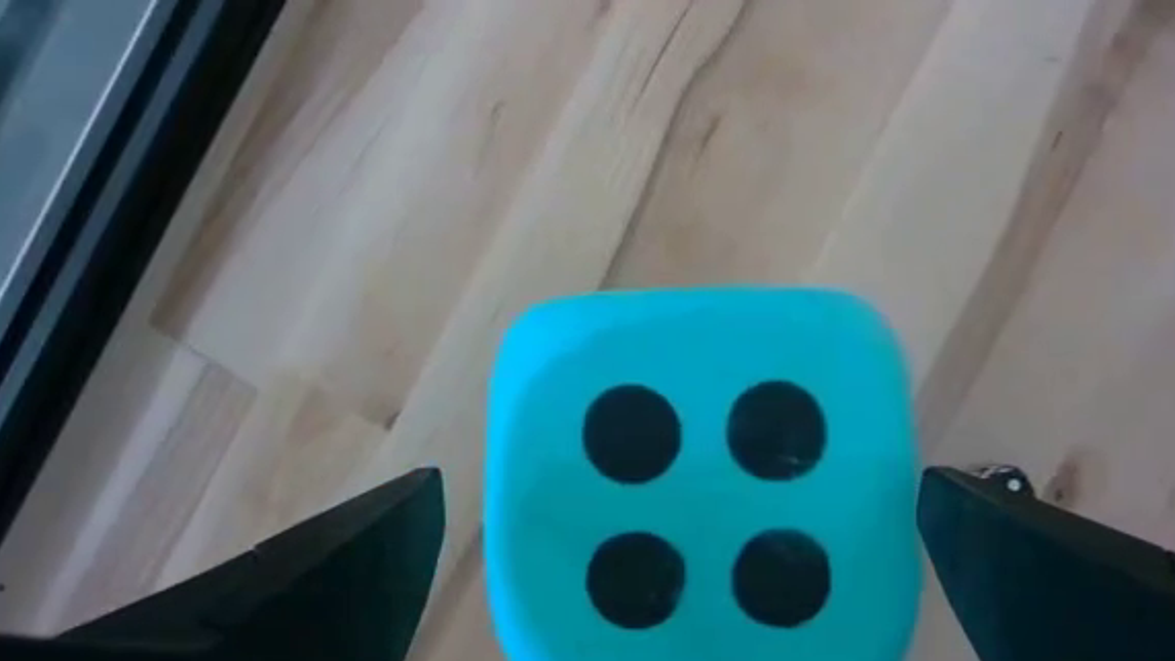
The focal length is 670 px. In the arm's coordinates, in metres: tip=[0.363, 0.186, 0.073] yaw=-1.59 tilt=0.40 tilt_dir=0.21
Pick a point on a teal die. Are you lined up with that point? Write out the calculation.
Teal die: pixel (703, 475)
Where the gripper would land: (685, 487)
Gap right in the image ~ 0.003 m
Gap up in the image ~ 0.002 m
Image right, in the arm's axes = (cos(yaw), sin(yaw)) = (cos(-1.59), sin(-1.59)) = (-0.019, -1.000)
Image up, in the arm's axes = (-sin(yaw), cos(yaw)) = (1.000, -0.019)
Move = gap right * image right + gap up * image up = 0.003 * (-0.019, -1.000) + 0.002 * (1.000, -0.019) = (0.002, -0.003) m
New position = tip + move = (0.363, 0.186) + (0.002, -0.003) = (0.365, 0.183) m
Length of the move = sqrt(0.002**2 + (-0.003)**2) = 0.004 m
Lined up (within 0.02 m)? 0.004 < 0.02, so yes
